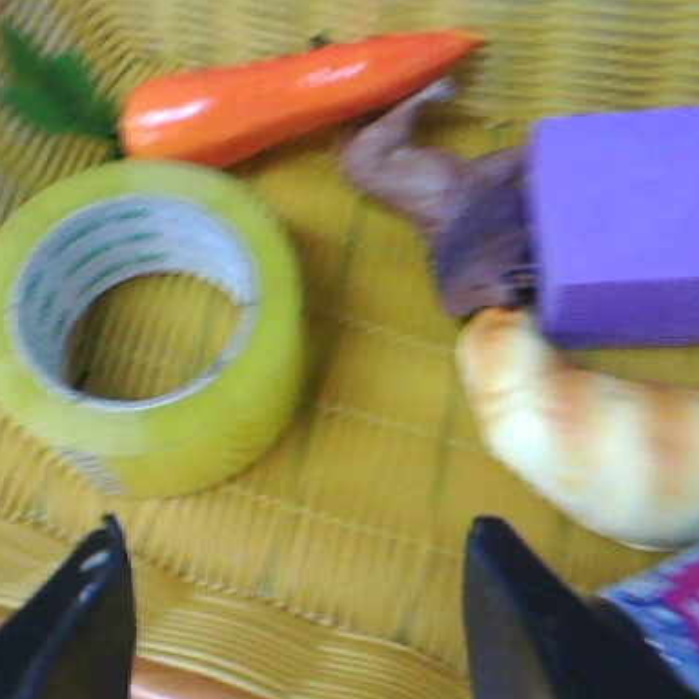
1. If the gripper travels 50 cm the way it's pointing, do its fingertips pass the point level with the tape seen at column 117, row 222? Yes or no?
Yes.
2. If the yellow basket seen at column 299, row 583 were picked up and set down at the tape seen at column 117, row 222, which way would it have moved across the image: left or right?
Left.
3. In the image, should the tape seen at column 117, row 222 move up or down to reach the yellow basket seen at column 299, row 583?
Down.
4. To be centred horizontally in the shot, must the orange carrot seen at column 213, row 117 move to the right or to the left?
Right.
5. Which direction in the image, down or up, should the orange carrot seen at column 213, row 117 be moved toward the yellow basket seen at column 299, row 583?
Down.
6. Would the gripper's fingertips be past the yellow basket seen at column 299, row 583 after a 7 cm push forward? Yes or no?
No.
